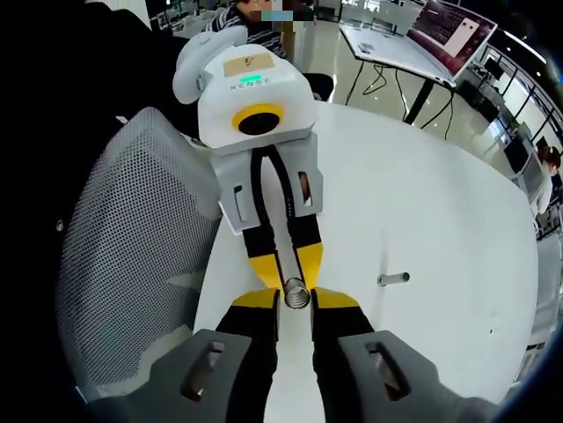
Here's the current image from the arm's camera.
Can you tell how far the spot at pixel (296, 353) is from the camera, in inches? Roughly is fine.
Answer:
roughly 7 inches
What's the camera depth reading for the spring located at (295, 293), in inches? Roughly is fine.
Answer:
roughly 4 inches
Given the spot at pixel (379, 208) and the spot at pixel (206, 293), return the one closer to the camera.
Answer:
the spot at pixel (206, 293)
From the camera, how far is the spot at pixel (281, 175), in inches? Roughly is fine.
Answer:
roughly 6 inches
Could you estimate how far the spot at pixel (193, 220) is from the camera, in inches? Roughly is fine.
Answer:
roughly 9 inches
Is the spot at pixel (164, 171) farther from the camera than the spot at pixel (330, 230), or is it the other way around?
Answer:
the spot at pixel (330, 230)
